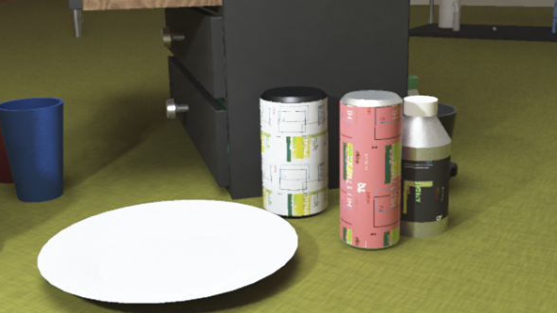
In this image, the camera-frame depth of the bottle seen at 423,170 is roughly 0.62 m.
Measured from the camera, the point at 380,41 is 0.75 m away.
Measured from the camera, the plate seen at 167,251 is 0.61 m away.
